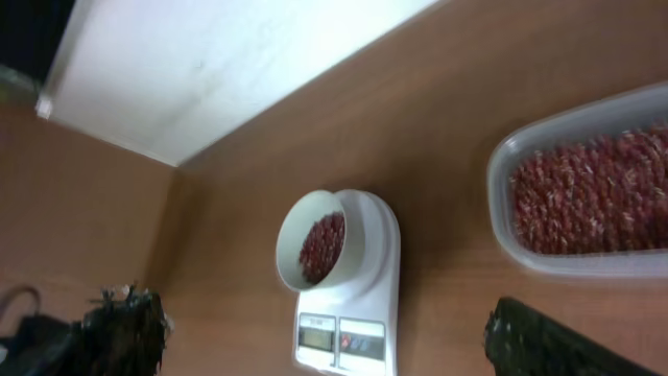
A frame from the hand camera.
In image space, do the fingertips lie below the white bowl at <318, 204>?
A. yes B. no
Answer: A.
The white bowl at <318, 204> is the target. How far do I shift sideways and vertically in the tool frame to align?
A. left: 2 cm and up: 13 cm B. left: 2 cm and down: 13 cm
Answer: B.
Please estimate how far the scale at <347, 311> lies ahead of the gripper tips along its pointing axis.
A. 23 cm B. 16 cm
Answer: A.
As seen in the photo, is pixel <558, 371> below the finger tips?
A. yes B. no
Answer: A.
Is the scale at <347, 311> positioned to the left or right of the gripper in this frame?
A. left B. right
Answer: B.
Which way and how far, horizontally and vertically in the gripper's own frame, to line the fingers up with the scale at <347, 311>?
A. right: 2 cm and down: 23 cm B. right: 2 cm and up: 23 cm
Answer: A.
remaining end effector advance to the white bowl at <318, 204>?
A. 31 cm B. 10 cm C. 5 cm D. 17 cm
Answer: A.
